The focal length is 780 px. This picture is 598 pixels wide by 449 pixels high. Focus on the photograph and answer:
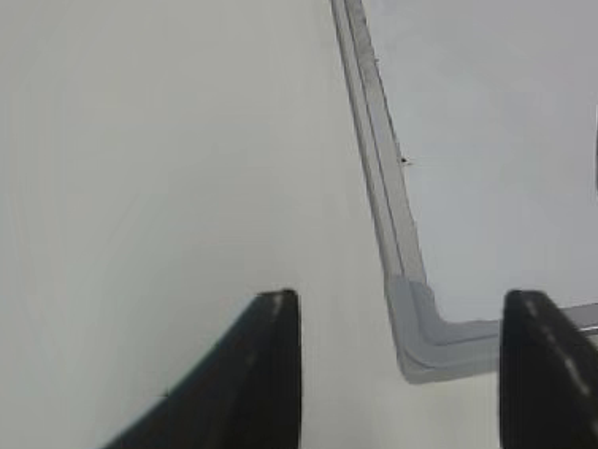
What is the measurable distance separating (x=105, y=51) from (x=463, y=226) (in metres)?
0.254

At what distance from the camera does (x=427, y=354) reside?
1.146ft

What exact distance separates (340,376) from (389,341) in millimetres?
27

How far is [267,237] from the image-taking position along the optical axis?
40.5 centimetres

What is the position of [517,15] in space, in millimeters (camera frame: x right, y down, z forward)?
(134, -128, 461)

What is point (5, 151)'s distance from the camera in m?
0.458

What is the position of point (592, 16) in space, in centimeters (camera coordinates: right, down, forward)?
(17.8, -12.6, 45.3)

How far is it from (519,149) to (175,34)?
23.0 centimetres

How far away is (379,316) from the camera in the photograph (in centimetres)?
37.3

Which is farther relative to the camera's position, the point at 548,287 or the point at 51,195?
the point at 51,195

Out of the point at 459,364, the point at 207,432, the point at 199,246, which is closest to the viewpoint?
the point at 207,432

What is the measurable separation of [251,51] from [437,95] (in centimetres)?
12.1

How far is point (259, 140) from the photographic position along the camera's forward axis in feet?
1.445

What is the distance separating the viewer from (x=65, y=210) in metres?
0.430

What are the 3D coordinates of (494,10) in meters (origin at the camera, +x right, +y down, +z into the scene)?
(0.121, -0.132, 0.466)

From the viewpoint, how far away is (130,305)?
394 millimetres

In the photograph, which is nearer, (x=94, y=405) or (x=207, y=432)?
(x=207, y=432)

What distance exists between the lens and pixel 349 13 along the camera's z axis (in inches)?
18.92

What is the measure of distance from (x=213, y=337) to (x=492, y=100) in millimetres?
198

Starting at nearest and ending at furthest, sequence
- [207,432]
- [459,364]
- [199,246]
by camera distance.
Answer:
[207,432]
[459,364]
[199,246]

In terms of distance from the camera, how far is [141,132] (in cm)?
45.4

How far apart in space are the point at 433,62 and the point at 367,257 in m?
0.134

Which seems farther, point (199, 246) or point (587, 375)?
point (199, 246)
